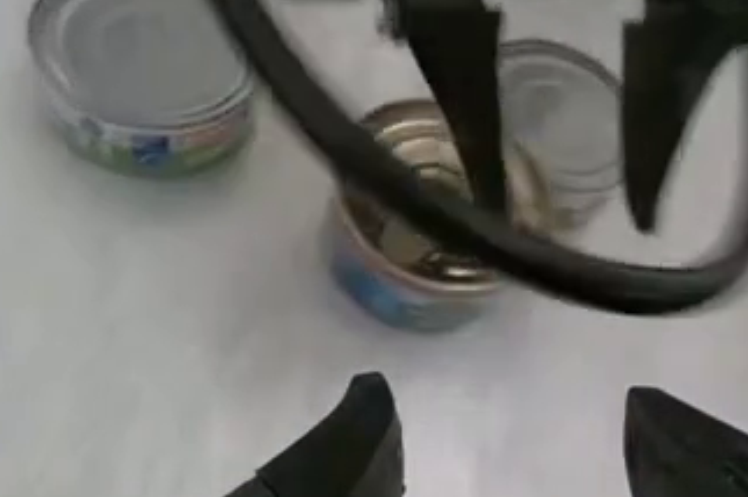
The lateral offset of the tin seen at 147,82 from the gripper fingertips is 0.123m to the left.
